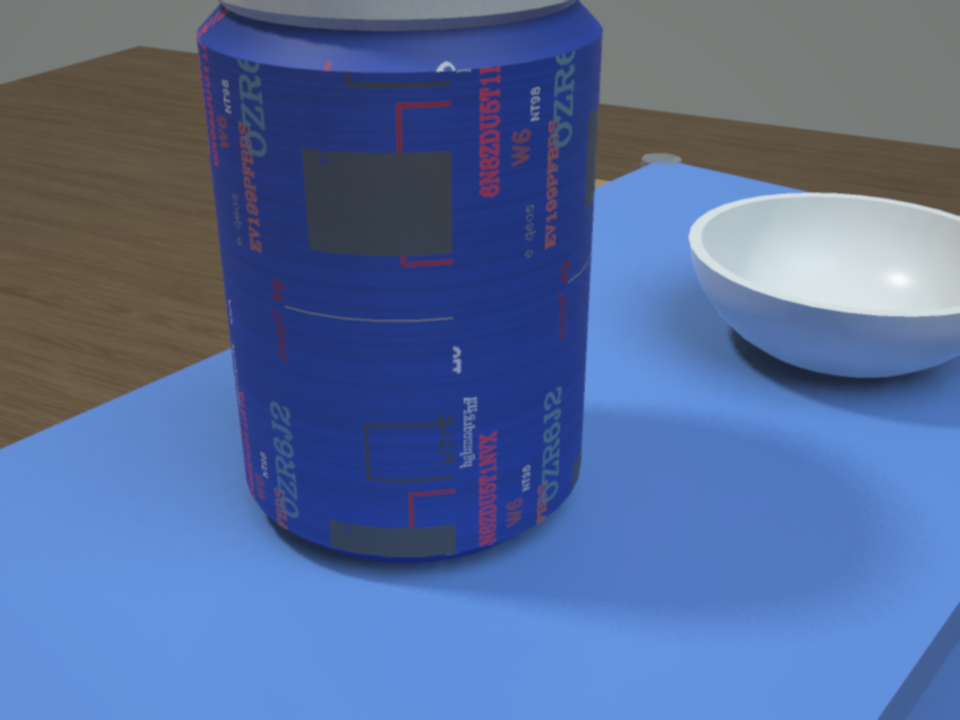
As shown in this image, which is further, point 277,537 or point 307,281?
point 277,537

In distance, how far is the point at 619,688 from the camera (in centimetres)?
18.4

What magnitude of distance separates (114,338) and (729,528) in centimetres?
293.8

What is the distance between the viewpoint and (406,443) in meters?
0.19

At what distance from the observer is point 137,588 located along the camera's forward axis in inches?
8.11

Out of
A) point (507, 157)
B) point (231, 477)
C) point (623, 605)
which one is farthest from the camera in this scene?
point (231, 477)

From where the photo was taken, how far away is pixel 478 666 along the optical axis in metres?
0.19

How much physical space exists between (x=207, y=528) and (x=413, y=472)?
51 mm

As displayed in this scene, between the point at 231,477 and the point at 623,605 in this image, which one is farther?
the point at 231,477

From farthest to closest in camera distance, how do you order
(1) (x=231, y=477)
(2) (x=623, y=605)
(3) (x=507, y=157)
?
1. (1) (x=231, y=477)
2. (2) (x=623, y=605)
3. (3) (x=507, y=157)

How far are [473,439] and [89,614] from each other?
0.07 meters

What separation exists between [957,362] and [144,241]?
353.7cm

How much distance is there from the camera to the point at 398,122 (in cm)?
16.8

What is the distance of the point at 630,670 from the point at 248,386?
83mm

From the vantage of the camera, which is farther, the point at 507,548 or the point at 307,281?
the point at 507,548

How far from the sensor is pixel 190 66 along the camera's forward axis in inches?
225.95

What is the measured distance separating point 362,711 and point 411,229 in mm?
76

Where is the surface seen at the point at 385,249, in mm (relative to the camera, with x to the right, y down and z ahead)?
(-15, -17, 177)

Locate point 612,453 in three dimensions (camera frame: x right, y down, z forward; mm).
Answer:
(29, 20, 247)

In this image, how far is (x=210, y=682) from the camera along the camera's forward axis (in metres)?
0.18

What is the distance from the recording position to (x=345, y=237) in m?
0.18

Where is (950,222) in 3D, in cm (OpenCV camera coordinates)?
(12.5, -3.6, 30.0)

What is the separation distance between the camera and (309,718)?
0.18 meters
